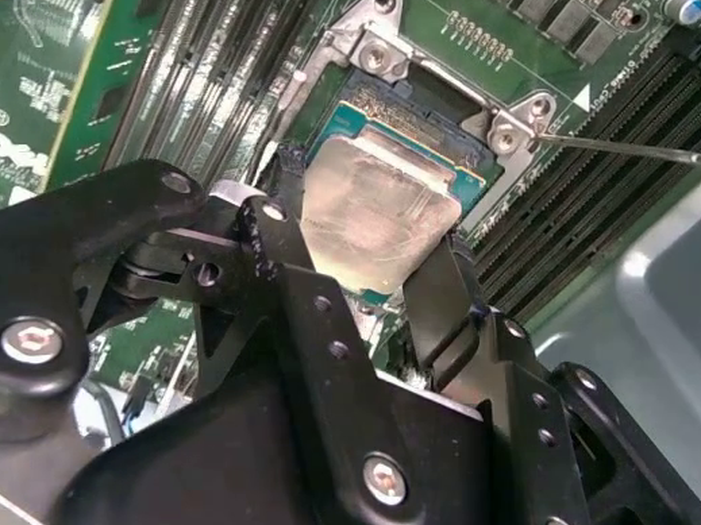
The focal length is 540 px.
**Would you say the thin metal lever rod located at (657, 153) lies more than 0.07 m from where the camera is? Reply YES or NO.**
YES.

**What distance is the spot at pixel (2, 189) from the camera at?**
I'd say 17.2 cm.

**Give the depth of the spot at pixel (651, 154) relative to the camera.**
Around 12.4 cm.

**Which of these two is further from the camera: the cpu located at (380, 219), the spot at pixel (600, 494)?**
Looks like the cpu located at (380, 219).

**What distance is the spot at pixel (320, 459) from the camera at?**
6.3 cm.

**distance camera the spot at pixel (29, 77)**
The spot at pixel (29, 77) sits about 15.0 cm away.

